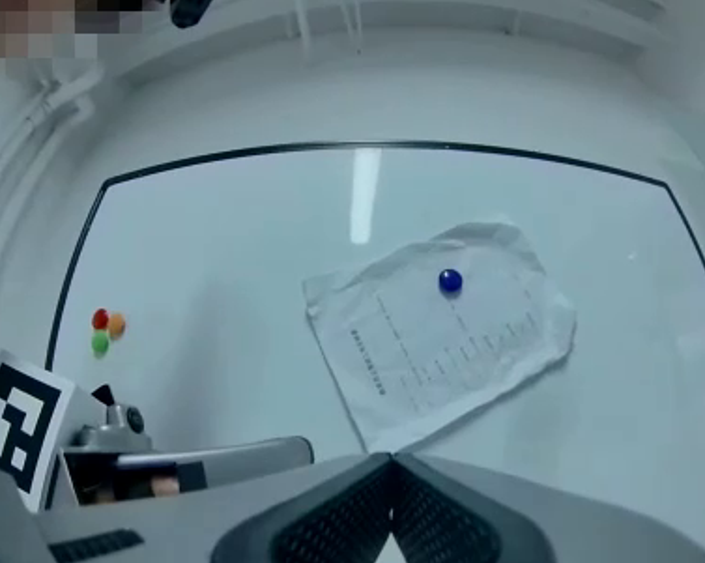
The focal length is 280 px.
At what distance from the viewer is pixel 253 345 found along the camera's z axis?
1.012 ft

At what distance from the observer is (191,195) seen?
1.385 feet

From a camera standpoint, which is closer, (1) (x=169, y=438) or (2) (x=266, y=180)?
(1) (x=169, y=438)

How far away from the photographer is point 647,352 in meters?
0.266

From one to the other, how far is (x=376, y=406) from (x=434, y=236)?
0.224 meters

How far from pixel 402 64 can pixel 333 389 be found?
140.2 cm

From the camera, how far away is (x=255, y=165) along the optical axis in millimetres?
440

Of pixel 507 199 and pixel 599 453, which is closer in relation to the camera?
pixel 599 453

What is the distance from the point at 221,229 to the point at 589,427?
21.30 inches

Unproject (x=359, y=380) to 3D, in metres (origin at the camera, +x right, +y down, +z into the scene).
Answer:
(0.007, 0.103, 0.282)

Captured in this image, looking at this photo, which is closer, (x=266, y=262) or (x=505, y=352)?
(x=505, y=352)

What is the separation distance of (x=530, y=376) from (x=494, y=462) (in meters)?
0.106

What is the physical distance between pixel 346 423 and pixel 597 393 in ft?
1.006

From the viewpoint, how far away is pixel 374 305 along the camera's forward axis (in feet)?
1.050

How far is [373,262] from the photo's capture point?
13.63 inches

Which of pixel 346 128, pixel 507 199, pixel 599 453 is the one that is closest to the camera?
pixel 599 453

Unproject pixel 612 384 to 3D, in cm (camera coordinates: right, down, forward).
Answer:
(32.8, 12.2, 25.4)

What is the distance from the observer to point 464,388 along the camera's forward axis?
27.0 centimetres

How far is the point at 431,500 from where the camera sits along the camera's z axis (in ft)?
0.233

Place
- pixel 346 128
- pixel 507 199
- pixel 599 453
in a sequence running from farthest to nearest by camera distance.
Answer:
1. pixel 346 128
2. pixel 507 199
3. pixel 599 453

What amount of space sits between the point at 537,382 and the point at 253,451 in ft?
0.981

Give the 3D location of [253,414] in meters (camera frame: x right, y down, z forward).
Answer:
(-0.108, 0.137, 0.274)

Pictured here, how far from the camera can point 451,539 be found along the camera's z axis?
5.7cm
